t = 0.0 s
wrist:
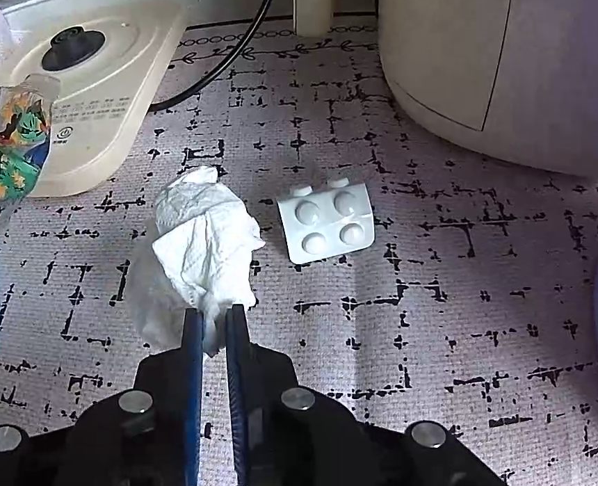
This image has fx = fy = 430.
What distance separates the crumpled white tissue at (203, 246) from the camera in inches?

Around 5 in

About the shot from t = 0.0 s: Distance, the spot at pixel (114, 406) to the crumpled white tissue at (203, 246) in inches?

Around 2 in

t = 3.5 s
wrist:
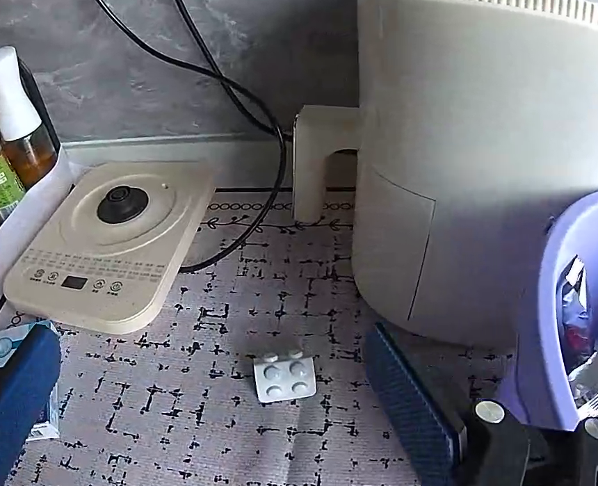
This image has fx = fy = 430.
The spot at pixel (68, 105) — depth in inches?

Around 18 in

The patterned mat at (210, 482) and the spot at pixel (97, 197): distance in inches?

Around 13 in

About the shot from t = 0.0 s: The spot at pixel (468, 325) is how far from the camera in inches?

Around 7 in

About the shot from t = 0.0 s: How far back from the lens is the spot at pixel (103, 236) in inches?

Around 8 in

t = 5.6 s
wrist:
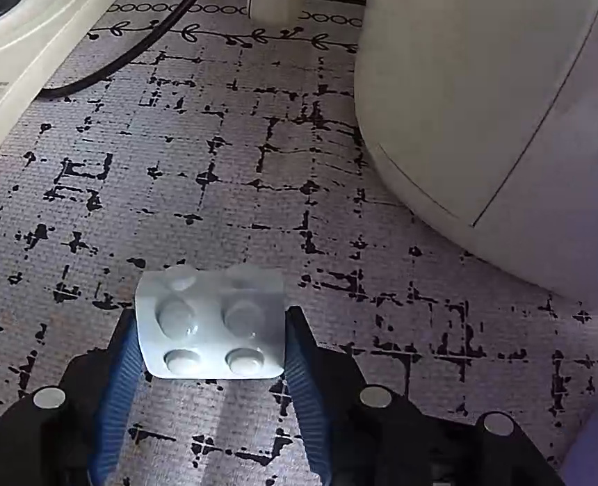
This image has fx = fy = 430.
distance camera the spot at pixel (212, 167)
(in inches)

Around 7 in

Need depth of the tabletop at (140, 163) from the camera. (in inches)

Around 7 in

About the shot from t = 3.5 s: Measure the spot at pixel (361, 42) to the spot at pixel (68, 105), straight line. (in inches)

Around 15 in

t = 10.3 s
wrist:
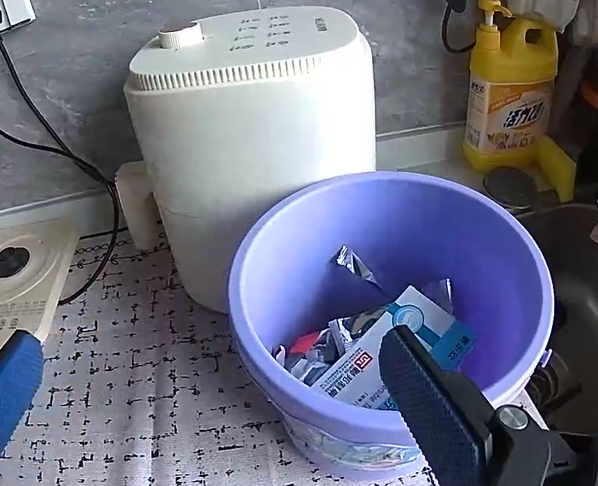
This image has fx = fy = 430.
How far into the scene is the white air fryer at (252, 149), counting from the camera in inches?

Around 12 in

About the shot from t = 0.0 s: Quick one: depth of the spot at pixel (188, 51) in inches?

Around 12 in

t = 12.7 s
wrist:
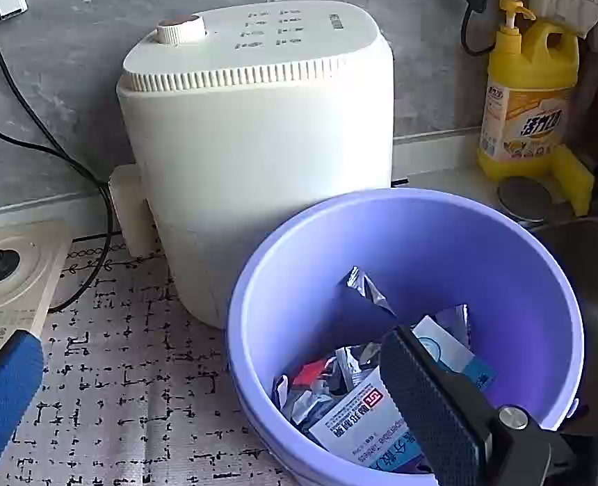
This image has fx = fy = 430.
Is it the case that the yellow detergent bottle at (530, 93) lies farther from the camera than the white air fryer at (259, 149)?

Yep

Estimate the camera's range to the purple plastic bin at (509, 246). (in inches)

Around 10 in

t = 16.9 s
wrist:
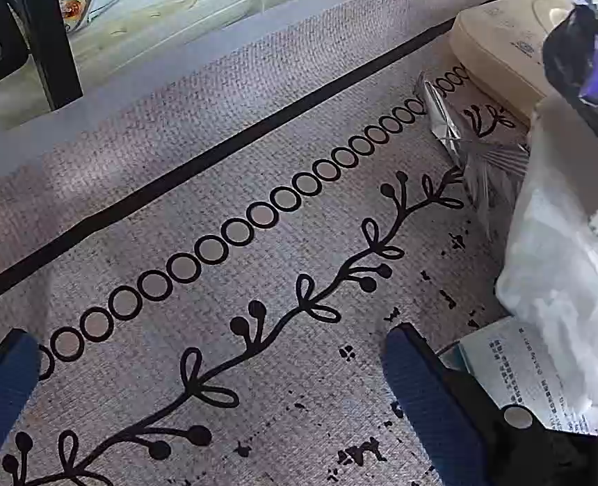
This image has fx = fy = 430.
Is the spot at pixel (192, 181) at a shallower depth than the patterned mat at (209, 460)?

Nope

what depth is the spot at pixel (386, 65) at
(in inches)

Around 8 in

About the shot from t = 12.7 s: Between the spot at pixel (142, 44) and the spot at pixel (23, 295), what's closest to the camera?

The spot at pixel (142, 44)

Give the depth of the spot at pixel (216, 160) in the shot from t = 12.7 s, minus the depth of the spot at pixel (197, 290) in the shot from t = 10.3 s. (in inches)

-6 in

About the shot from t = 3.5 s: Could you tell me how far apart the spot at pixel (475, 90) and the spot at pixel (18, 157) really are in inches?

Around 18 in

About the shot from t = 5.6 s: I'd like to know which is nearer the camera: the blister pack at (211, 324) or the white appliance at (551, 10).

The white appliance

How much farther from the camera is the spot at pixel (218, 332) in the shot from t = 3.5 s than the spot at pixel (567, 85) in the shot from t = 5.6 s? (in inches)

10 in

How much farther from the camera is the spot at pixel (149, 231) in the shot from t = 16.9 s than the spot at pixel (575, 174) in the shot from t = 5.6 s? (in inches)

1 in

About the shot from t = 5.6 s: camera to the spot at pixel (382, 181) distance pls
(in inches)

Around 7 in

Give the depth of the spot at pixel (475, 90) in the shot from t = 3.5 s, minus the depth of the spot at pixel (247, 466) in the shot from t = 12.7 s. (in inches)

-5 in

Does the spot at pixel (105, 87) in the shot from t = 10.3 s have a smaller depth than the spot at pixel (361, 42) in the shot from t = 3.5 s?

Nope

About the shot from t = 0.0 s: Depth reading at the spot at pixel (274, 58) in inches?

Around 12 in

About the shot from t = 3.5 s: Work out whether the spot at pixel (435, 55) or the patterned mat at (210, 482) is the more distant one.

The patterned mat at (210, 482)

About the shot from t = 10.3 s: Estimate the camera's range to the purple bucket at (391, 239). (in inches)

Around 13 in

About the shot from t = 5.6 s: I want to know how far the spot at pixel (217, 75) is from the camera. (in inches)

Around 8 in

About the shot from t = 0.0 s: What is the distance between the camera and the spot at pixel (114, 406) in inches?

Around 3 in

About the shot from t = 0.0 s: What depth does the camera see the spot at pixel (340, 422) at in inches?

Around 3 in

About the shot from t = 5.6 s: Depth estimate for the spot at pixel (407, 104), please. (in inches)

Around 5 in

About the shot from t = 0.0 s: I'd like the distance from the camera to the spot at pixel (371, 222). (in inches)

Around 8 in

